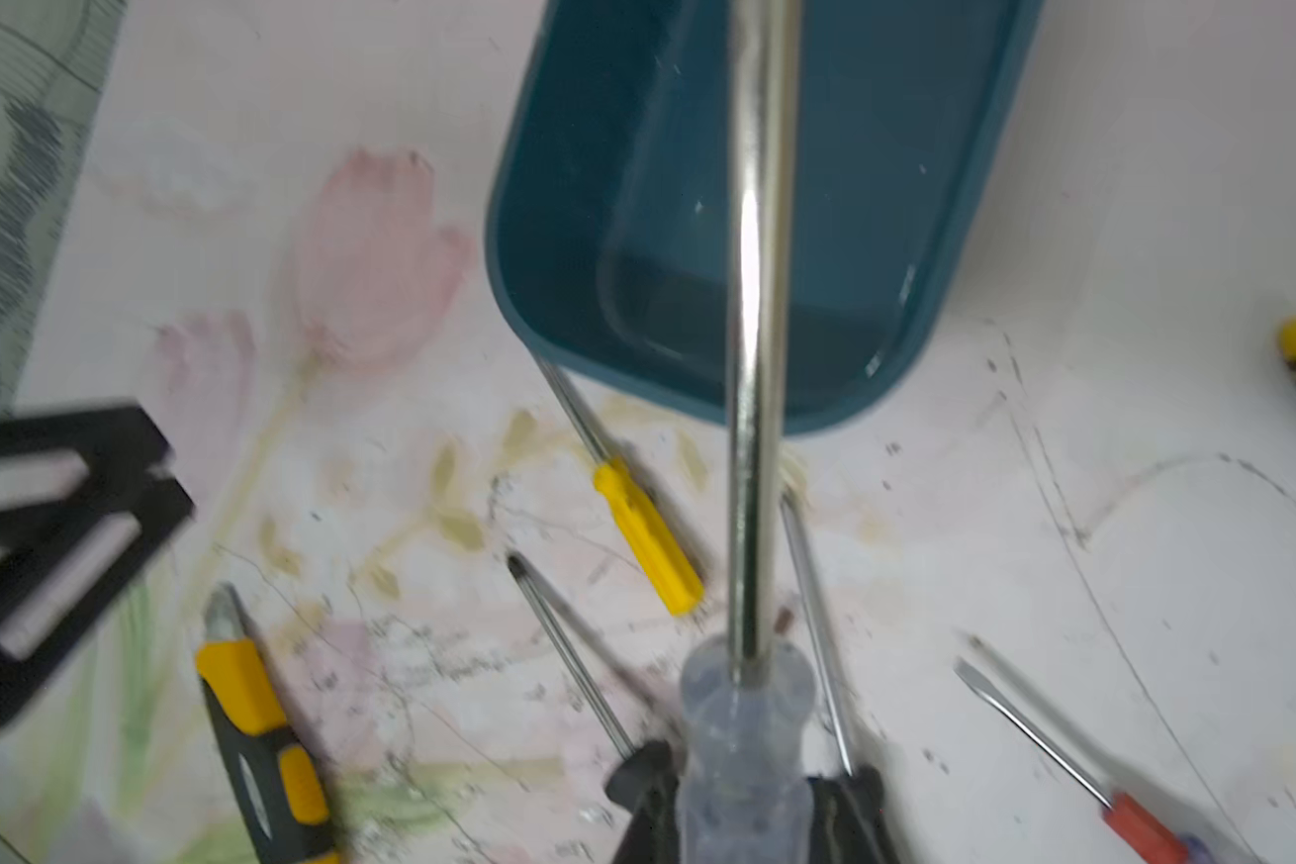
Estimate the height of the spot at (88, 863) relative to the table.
Approx. 0mm.

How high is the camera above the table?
Approx. 265mm.

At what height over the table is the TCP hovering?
Approx. 170mm.

